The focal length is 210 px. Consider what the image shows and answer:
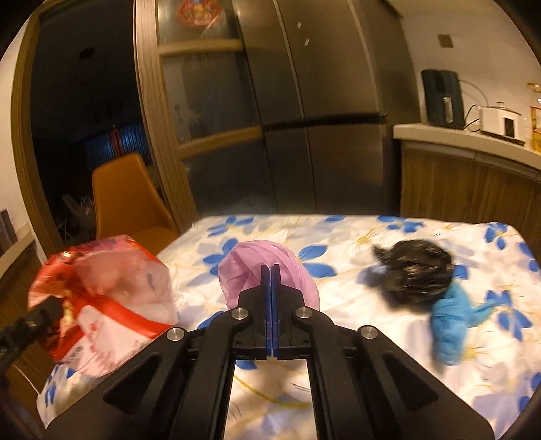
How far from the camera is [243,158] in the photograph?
1182 mm

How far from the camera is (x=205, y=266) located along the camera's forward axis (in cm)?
32.0

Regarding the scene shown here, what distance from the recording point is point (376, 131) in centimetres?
61.2

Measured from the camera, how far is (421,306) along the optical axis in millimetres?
171

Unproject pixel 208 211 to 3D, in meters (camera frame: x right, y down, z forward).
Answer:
(-0.336, -0.056, 1.131)

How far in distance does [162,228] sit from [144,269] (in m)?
1.019

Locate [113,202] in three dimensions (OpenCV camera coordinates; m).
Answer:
(-0.872, -0.107, 0.927)

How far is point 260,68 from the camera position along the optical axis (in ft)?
2.929

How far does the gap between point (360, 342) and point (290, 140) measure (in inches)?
40.28

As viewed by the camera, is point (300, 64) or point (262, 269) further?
point (300, 64)

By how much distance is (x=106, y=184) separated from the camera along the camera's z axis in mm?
893

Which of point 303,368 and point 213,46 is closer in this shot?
point 303,368

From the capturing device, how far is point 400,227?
329mm

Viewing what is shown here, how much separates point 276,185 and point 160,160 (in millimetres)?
675

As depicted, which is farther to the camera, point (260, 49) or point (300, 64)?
point (260, 49)

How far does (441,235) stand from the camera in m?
0.281

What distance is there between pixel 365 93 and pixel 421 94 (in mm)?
679

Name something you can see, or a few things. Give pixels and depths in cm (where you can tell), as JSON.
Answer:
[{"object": "black crumpled bag", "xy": [416, 274], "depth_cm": 15.8}, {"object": "wooden counter", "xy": [473, 149]}, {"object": "dark appliance", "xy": [443, 98]}, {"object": "blue glove", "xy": [449, 325]}, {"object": "crumpled purple plastic bag", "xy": [250, 261], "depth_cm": 13.7}]
